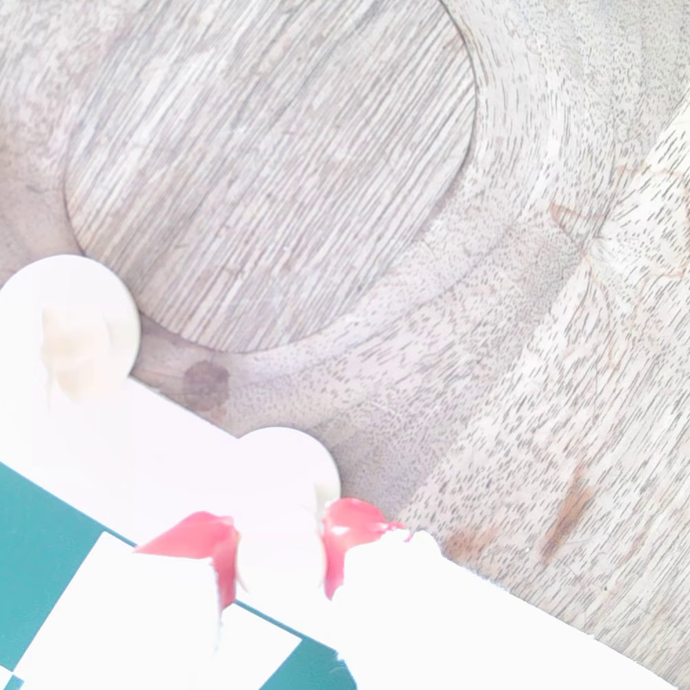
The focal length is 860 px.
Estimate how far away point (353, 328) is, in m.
0.123
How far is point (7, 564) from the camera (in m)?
0.133
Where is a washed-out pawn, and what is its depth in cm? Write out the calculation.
Location: (68, 291)
Endpoints: (48, 257), (115, 392)
Apparent span = √((115 − 48)² + (392 − 257)²) = 151 px
Physical span ≈ 2.2 cm
Distance = focal length × physical span / apparent span = 860 × 2.2 / 151 = 12.5 cm
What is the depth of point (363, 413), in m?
0.127
